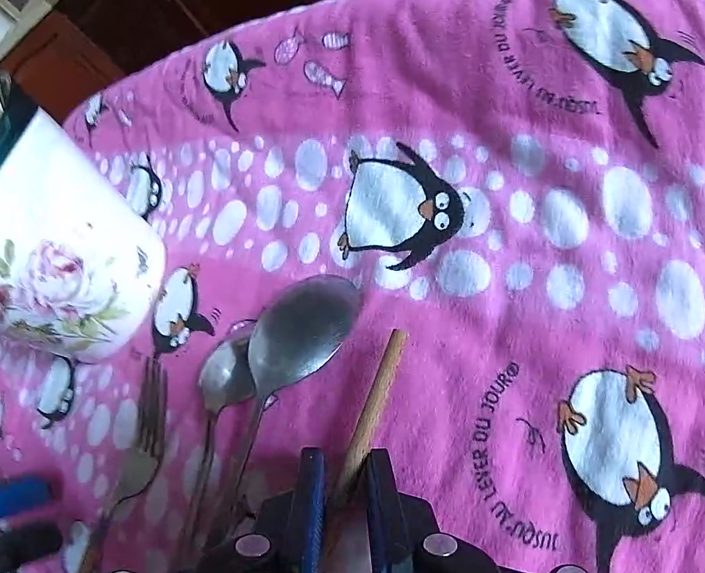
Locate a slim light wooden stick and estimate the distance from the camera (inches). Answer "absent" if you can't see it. (x=375, y=396), 4.9 inches
